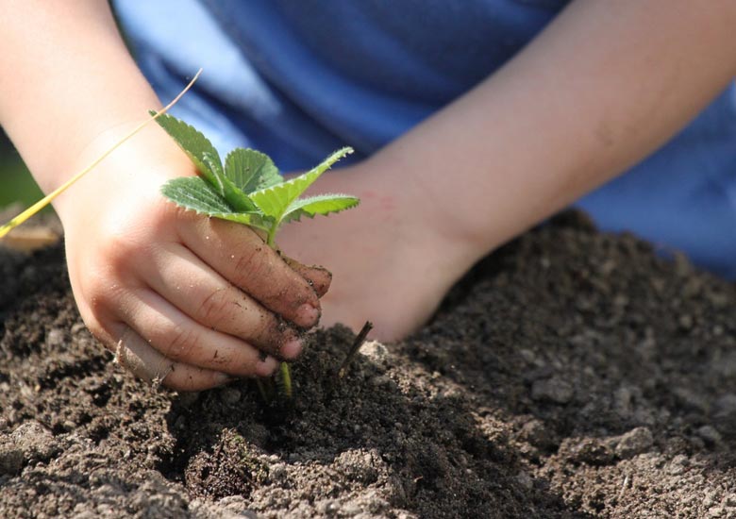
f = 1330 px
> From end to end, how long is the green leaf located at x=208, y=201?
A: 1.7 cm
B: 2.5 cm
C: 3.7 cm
C
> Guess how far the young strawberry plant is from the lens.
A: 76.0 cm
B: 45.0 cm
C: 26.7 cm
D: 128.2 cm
B
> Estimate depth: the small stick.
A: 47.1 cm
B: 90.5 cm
A
